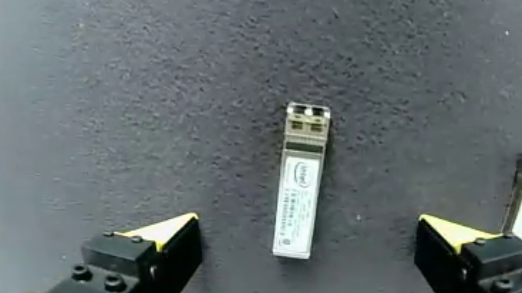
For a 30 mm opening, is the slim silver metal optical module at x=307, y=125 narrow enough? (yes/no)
yes

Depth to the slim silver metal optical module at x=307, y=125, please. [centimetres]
approx. 9.8 cm

